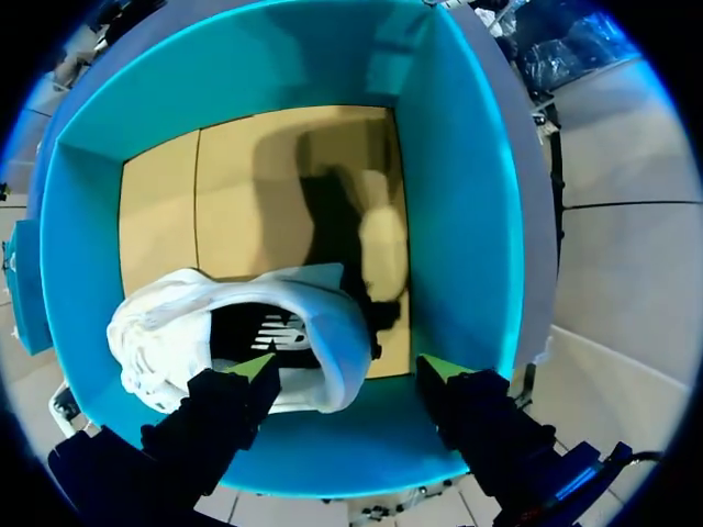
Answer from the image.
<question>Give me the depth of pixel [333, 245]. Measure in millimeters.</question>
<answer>209 millimeters.</answer>
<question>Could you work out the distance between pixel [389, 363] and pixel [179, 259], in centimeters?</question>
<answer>24.7 centimeters.</answer>
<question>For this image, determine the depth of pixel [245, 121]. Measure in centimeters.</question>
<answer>19.1 centimeters.</answer>
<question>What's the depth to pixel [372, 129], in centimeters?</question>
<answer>20.0 centimeters.</answer>
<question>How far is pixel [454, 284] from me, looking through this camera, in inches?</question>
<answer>5.2 inches.</answer>
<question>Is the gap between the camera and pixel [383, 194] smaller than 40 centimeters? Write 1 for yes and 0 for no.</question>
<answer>1</answer>
